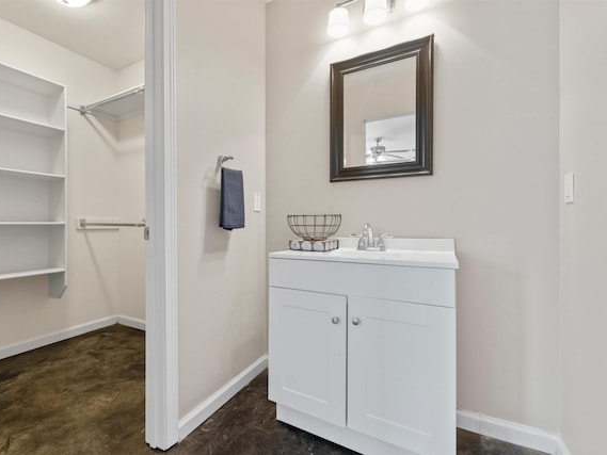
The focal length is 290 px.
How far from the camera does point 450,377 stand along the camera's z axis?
1.06m

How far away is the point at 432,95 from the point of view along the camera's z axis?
1.48m

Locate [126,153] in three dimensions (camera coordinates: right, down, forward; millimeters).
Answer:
(-1704, -708, 2702)

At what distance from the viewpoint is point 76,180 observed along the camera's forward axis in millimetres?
2425

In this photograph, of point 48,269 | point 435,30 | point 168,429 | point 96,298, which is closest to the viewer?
point 168,429

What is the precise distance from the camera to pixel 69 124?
2379mm

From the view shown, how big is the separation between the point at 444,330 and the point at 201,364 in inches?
44.5

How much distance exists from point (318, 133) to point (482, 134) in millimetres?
852

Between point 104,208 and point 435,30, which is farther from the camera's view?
point 104,208

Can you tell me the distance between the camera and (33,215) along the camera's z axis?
7.16 feet

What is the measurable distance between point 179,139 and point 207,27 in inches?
25.6

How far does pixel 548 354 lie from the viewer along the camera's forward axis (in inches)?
51.2

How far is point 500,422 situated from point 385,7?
2.08 m

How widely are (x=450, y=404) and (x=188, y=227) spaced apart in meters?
1.30

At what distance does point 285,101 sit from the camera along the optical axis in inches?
73.9

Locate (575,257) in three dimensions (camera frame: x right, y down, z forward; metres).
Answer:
(1.01, 0.11, 1.12)

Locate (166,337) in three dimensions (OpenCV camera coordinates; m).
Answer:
(-0.60, 0.48, 1.23)

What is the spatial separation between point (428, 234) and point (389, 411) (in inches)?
32.5

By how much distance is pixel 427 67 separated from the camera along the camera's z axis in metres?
1.48

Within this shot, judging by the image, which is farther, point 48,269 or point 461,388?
point 48,269

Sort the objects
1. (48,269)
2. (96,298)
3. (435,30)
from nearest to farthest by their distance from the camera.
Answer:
(435,30) < (48,269) < (96,298)

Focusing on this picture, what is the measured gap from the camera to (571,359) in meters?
1.16

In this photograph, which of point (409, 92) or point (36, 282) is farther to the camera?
point (36, 282)
